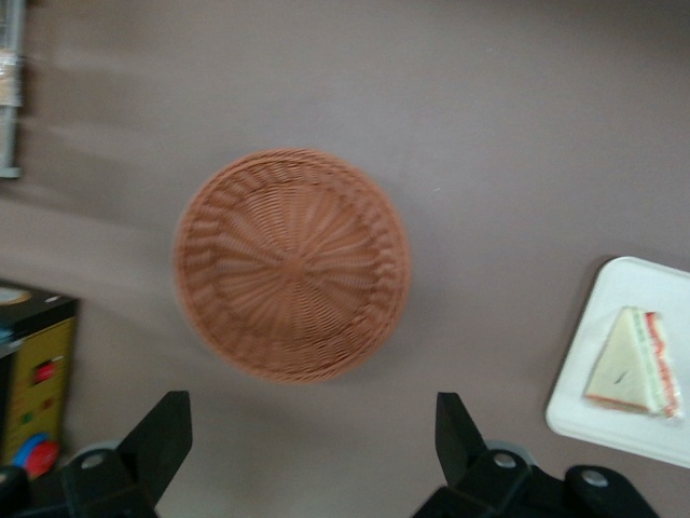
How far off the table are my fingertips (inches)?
16.1 inches
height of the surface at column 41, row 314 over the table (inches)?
2.9 inches
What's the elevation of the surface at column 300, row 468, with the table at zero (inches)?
0.0 inches
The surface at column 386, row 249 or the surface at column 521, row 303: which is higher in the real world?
the surface at column 386, row 249
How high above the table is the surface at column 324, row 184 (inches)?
0.8 inches
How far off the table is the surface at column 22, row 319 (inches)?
4.1 inches
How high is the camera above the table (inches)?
22.1 inches
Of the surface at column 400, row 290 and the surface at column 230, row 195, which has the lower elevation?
the surface at column 230, row 195
